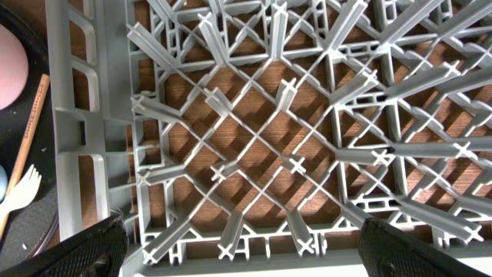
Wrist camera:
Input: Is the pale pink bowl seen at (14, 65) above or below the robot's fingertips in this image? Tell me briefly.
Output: In the image, the pale pink bowl seen at (14, 65) is above the robot's fingertips.
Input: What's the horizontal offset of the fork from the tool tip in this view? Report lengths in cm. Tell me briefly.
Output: That's 24.8 centimeters left.
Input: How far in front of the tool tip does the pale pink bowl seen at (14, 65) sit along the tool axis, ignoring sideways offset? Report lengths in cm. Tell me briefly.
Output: 19.3 centimeters more.
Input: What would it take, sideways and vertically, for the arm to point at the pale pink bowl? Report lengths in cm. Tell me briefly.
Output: Translate 24.2 centimeters left and 3.3 centimeters up.
